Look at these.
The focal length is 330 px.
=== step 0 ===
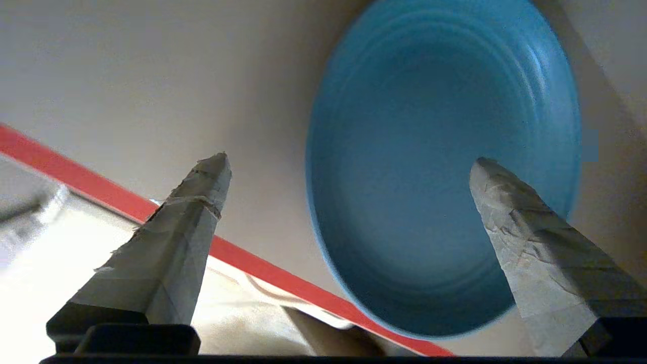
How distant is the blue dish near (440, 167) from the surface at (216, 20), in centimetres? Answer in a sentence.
The Euclidean distance from the surface at (216, 20) to the blue dish near (440, 167) measures 14.5cm.
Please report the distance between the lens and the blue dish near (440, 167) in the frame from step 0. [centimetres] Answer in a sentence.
The range from the camera to the blue dish near (440, 167) in the frame from step 0 is 20.1cm.
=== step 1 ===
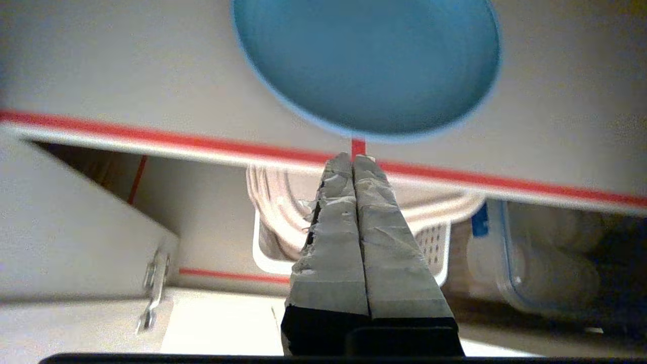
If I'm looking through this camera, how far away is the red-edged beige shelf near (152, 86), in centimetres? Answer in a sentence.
From the viewpoint of this photo, the red-edged beige shelf near (152, 86) is 21.7cm away.
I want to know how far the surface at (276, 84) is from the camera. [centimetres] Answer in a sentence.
The range from the camera to the surface at (276, 84) is 21.7cm.
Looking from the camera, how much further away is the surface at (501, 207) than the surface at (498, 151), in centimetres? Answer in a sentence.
Along the optical axis, the surface at (501, 207) lies beyond the surface at (498, 151) by 20.7cm.
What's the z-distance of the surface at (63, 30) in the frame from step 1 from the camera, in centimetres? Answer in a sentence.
The photo places the surface at (63, 30) in the frame from step 1 at a depth of 21.7cm.
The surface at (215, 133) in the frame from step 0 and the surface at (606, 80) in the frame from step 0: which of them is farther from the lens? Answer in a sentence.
Between the surface at (215, 133) in the frame from step 0 and the surface at (606, 80) in the frame from step 0, the one lying at greater depth is the surface at (606, 80) in the frame from step 0.
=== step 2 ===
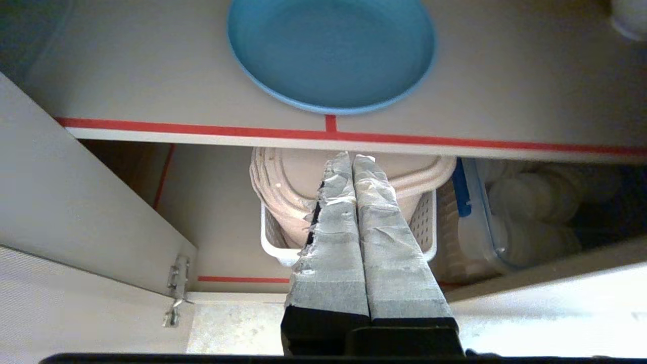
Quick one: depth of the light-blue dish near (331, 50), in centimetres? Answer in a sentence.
The light-blue dish near (331, 50) lies at roughly 32.7cm from the camera.
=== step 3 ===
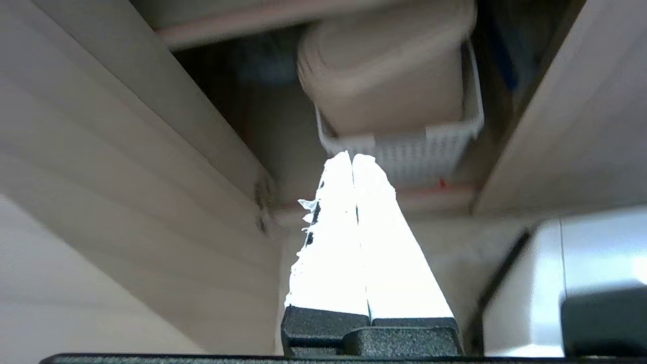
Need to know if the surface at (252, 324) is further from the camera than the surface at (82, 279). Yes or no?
Yes.
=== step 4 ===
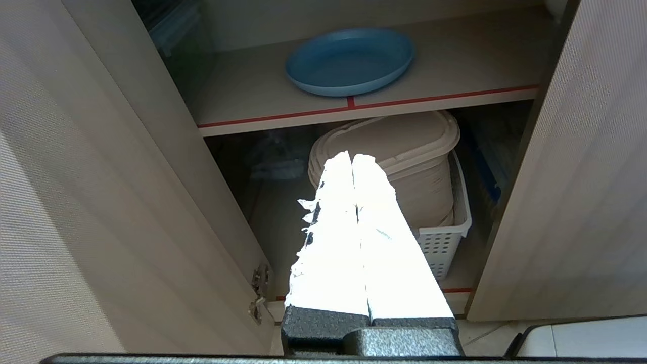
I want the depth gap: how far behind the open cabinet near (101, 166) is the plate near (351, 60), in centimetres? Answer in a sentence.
The front-to-back separation from the open cabinet near (101, 166) back to the plate near (351, 60) is 24.1cm.
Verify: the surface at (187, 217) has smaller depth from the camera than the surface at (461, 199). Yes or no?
Yes.
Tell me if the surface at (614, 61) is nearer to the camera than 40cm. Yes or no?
Yes.
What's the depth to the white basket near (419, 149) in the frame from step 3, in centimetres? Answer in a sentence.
Looking through the camera, the white basket near (419, 149) in the frame from step 3 is about 55.3cm away.
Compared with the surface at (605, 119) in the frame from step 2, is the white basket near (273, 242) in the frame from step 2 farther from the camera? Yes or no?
Yes.
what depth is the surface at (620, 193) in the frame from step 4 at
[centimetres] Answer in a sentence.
Relative to the camera, the surface at (620, 193) in the frame from step 4 sits at a depth of 38.2cm.
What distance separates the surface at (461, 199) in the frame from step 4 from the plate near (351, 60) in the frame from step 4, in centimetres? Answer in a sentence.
The 3D distance between the surface at (461, 199) in the frame from step 4 and the plate near (351, 60) in the frame from step 4 comes to 30.5cm.
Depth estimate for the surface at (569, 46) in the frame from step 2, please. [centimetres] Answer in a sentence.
The depth of the surface at (569, 46) in the frame from step 2 is 36.6cm.
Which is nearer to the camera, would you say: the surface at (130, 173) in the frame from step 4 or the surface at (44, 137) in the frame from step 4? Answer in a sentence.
Of the surface at (130, 173) in the frame from step 4 and the surface at (44, 137) in the frame from step 4, nearest the camera position is the surface at (44, 137) in the frame from step 4.
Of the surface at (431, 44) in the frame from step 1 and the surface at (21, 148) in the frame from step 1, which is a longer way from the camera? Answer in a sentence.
Ranking the surface at (431, 44) in the frame from step 1 and the surface at (21, 148) in the frame from step 1 by depth, the farther comes out as the surface at (431, 44) in the frame from step 1.
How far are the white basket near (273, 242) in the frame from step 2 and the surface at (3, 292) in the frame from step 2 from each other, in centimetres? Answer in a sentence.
In the real scene, the white basket near (273, 242) in the frame from step 2 and the surface at (3, 292) in the frame from step 2 are separated by 29.2cm, point to point.
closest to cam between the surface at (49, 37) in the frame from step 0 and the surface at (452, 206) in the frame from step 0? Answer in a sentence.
Of the surface at (49, 37) in the frame from step 0 and the surface at (452, 206) in the frame from step 0, the camera is closer to the surface at (49, 37) in the frame from step 0.
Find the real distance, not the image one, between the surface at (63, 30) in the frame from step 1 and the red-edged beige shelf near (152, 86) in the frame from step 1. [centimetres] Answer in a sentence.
A straight line from the surface at (63, 30) in the frame from step 1 to the red-edged beige shelf near (152, 86) in the frame from step 1 would be 7.1cm long.
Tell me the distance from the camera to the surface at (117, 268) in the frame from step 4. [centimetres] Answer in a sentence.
Looking through the camera, the surface at (117, 268) in the frame from step 4 is about 30.4cm away.
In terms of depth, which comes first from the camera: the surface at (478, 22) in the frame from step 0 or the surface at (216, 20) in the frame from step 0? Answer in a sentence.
The nearer to the camera, of the surface at (478, 22) in the frame from step 0 and the surface at (216, 20) in the frame from step 0, is the surface at (216, 20) in the frame from step 0.
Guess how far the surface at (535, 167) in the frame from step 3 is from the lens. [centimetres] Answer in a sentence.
In camera coordinates, the surface at (535, 167) in the frame from step 3 has a depth of 48.5cm.
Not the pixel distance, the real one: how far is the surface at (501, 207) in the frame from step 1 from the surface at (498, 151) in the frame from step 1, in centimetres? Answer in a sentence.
A straight line from the surface at (501, 207) in the frame from step 1 to the surface at (498, 151) in the frame from step 1 would be 24.3cm long.
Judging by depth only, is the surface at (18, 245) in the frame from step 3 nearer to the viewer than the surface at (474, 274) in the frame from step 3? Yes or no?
Yes.
